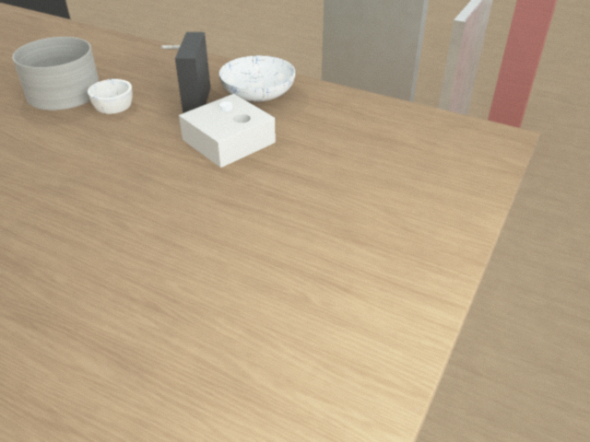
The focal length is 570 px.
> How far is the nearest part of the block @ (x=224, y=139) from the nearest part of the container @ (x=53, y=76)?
0.225 metres
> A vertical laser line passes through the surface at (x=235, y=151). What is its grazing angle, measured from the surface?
0 degrees
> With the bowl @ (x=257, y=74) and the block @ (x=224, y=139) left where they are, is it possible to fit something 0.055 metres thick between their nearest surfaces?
No
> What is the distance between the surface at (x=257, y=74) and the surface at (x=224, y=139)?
0.282 metres
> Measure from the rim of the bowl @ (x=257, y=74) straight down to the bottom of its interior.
0.039 metres
